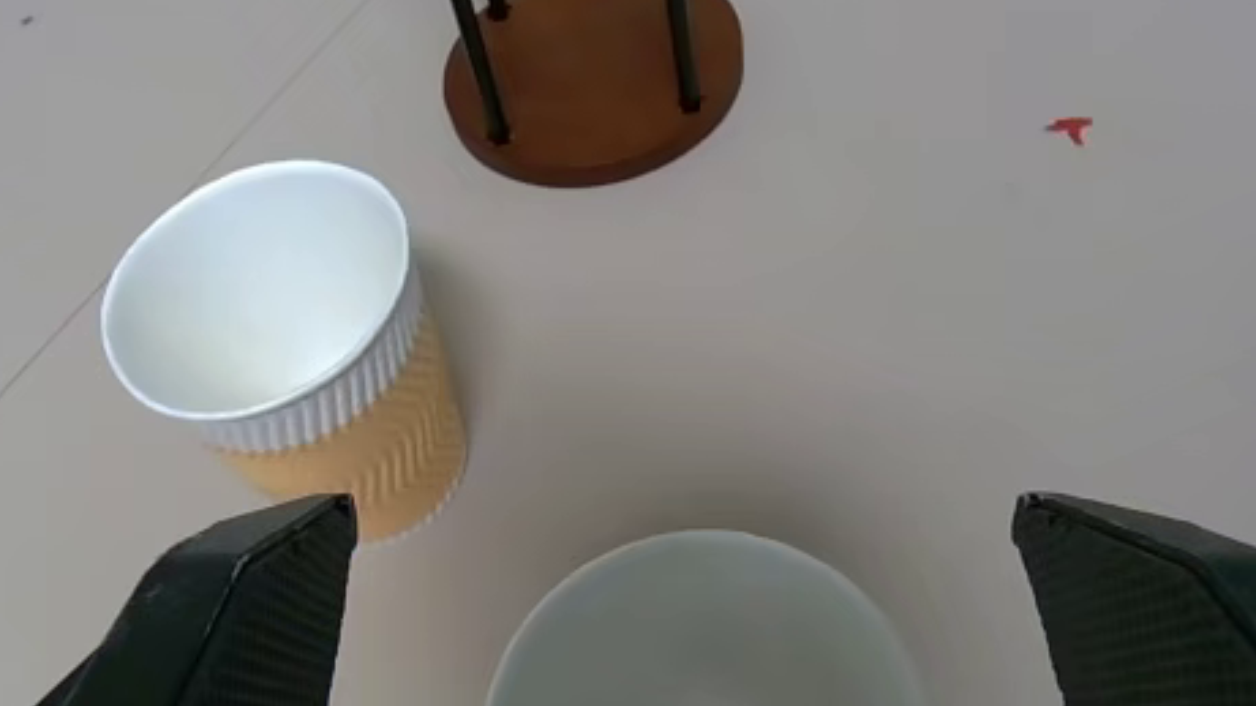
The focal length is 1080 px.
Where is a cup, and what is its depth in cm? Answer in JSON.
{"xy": [271, 323], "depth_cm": 27.2}
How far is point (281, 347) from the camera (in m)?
0.274
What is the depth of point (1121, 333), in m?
0.284
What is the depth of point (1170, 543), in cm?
8.0
